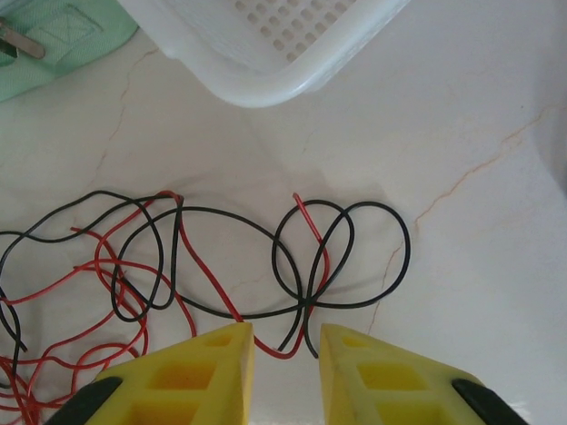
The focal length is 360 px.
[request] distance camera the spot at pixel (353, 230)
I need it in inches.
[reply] ~9.6 in
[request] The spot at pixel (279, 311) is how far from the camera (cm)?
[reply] ~25.7 cm
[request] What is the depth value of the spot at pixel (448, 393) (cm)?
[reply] ~6.0 cm
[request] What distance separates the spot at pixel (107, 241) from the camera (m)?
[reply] ~0.305 m
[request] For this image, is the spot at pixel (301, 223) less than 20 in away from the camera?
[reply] yes
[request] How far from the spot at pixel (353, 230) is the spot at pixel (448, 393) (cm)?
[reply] ~18.6 cm
